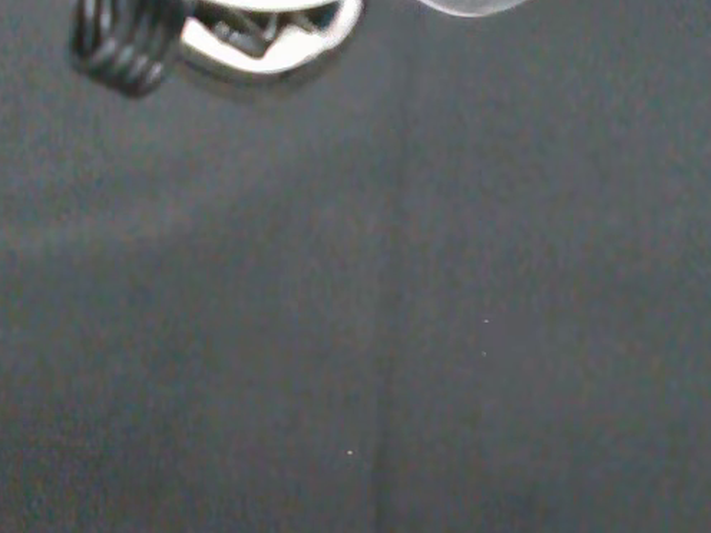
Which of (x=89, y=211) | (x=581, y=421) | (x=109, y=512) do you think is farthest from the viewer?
(x=581, y=421)

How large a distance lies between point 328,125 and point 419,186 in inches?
1.28

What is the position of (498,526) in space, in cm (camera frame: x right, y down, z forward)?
(3.7, 6.8, 22.7)

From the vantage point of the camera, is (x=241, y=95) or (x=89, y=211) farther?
(x=241, y=95)

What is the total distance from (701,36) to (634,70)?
1.61 inches

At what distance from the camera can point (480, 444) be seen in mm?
235

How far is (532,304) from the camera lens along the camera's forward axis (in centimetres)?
25.9

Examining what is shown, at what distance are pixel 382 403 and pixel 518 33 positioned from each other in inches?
5.72

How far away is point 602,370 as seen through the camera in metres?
0.258

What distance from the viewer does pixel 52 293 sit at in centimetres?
21.5

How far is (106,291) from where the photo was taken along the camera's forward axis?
220 millimetres

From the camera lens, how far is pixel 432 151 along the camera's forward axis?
270 mm

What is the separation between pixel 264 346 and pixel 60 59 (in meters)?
0.095

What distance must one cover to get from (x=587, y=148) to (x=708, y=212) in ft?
0.161

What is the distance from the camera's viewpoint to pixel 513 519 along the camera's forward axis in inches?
9.03

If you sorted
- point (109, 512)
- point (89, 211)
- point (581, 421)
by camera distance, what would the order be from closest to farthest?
point (109, 512)
point (89, 211)
point (581, 421)

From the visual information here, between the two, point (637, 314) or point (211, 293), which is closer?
point (211, 293)

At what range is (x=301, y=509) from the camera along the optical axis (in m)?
0.213

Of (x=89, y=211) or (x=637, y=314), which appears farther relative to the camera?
(x=637, y=314)

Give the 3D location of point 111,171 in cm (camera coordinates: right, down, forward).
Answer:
(-6.3, -2.5, 23.3)

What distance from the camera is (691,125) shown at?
1.022 feet

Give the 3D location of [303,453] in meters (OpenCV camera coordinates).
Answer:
(-0.013, 0.047, 0.219)

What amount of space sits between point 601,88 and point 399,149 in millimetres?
86
